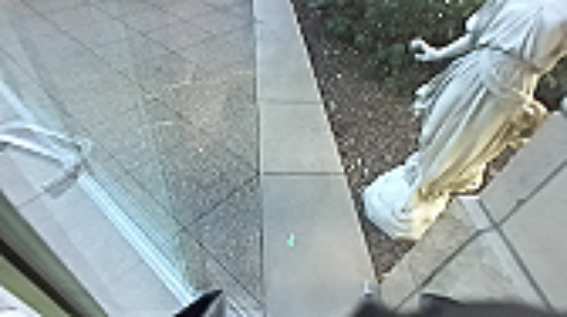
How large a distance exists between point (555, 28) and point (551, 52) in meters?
0.062

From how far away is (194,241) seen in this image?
1.170 meters

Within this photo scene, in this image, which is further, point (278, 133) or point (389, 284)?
point (278, 133)

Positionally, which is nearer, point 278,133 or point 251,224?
point 251,224

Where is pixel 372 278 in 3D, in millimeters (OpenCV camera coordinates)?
(397, 526, 1320)

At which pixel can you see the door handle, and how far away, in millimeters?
(52,156), 1293 millimeters

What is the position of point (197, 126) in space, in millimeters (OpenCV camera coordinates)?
(-443, -166, 1600)

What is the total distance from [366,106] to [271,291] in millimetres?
1343

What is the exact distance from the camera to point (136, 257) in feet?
3.624

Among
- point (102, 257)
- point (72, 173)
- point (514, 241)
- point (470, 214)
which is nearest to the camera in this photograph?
point (514, 241)

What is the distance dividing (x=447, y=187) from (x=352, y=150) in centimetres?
60.9

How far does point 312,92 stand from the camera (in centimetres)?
190.9

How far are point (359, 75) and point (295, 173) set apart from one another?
1.029 m

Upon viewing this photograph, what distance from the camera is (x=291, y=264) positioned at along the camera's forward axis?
1.177m

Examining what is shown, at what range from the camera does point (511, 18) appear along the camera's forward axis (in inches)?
32.46

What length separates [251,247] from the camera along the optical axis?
1.176 meters

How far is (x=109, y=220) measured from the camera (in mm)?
1160

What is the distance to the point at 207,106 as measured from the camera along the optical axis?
1722 mm
